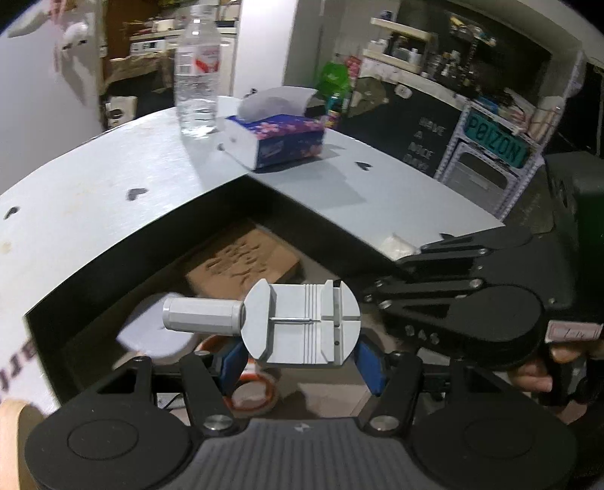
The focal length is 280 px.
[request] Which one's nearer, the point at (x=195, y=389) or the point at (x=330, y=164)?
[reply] The point at (x=195, y=389).
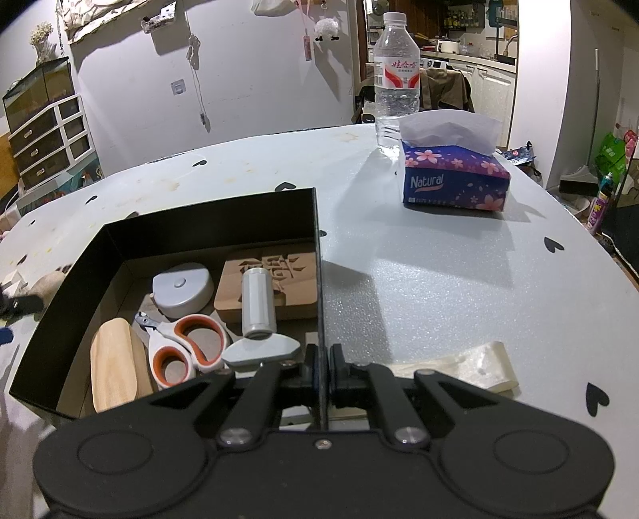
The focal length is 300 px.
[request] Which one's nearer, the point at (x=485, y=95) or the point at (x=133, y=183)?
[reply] The point at (x=133, y=183).
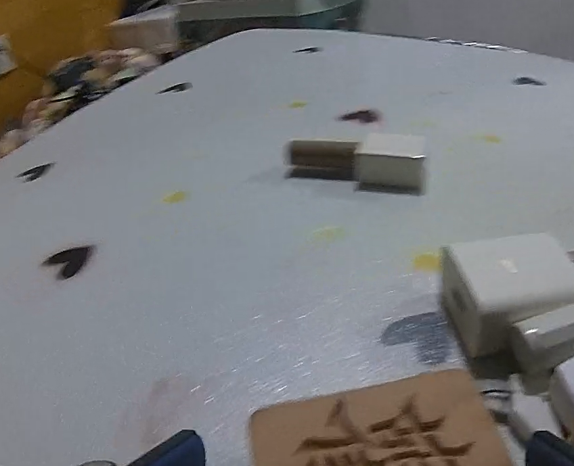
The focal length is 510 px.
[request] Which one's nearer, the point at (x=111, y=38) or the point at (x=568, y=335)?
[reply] The point at (x=568, y=335).
